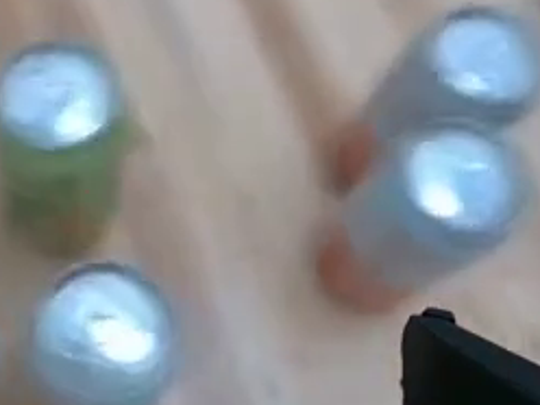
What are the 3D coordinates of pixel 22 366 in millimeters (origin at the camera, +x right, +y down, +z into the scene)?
(-132, 89, 358)

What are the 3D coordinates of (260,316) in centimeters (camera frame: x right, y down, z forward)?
(-0.7, 6.5, 40.3)

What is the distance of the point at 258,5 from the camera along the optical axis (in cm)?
48.4

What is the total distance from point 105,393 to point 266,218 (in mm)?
193

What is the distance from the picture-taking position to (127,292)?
0.27 m

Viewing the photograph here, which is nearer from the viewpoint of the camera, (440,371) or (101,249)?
(440,371)

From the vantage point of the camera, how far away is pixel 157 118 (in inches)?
17.06

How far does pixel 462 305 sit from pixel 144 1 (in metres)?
0.28

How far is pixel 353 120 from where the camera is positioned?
0.43m

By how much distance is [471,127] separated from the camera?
33.8 cm

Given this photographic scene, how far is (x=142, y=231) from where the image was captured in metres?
0.40

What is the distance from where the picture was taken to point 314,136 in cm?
45.7

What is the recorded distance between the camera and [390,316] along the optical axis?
42.4 cm

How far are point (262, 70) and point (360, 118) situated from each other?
81mm

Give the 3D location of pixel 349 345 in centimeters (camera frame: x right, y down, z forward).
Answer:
(4.3, 8.1, 41.1)

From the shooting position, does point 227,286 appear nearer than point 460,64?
No

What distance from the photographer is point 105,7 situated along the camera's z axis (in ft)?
1.49

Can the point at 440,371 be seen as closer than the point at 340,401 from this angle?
Yes

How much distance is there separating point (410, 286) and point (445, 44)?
0.390ft

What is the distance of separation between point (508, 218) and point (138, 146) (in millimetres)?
209

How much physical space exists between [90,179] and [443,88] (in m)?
0.17

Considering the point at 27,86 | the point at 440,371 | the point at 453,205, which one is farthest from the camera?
the point at 453,205

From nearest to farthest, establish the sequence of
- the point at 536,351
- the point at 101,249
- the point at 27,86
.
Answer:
the point at 27,86
the point at 101,249
the point at 536,351
